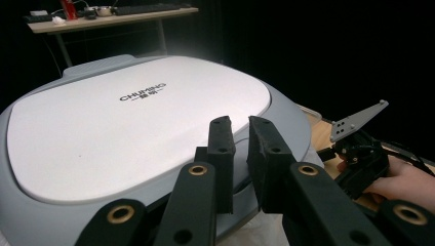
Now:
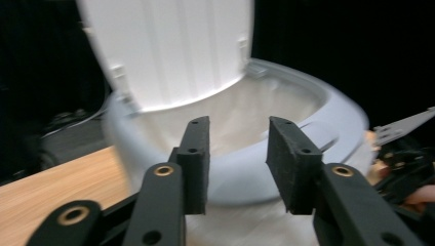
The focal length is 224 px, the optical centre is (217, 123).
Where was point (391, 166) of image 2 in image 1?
[347, 161]
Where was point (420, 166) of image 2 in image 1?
[374, 159]
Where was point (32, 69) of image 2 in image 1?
out of view
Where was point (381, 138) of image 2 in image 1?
[337, 134]
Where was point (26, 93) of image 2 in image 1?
out of view
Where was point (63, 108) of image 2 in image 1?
hidden
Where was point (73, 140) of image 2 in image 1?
hidden
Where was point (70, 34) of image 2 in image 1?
[13, 30]
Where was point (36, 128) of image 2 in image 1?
out of view
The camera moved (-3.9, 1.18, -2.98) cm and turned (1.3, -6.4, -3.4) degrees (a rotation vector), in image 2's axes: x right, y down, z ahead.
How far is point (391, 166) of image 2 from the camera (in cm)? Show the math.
Same point in image 1: (347, 161)
Lens distortion: small
With the camera's turn undone = (347, 161) rotated by (-1.3, 6.4, 3.4) degrees = (381, 178)
Disparity in y = 178 - 166 = 12 px
Pixels from centre = 178 - 123 = 55 px
Depth = (focal length · move down - pixels from centre · move ahead) / disparity = (224 · 1.18 - 55 · (-2.98)) / 12 = (264.32 - (-163.9)) / 12 = 428.22 / 12 = 35.7 cm
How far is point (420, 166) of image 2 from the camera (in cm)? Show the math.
Same point in image 1: (374, 159)
Lens distortion: small
With the camera's turn undone = (374, 159) rotated by (-1.3, 6.4, 3.4) degrees = (413, 179)
Disparity in y = 179 - 166 = 13 px
Pixels from centre = 179 - 123 = 56 px
Depth = (focal length · move down - pixels from centre · move ahead) / disparity = (224 · 1.18 - 56 · (-2.98)) / 13 = (264.32 - (-166.88)) / 13 = 431.2 / 13 = 33.2 cm
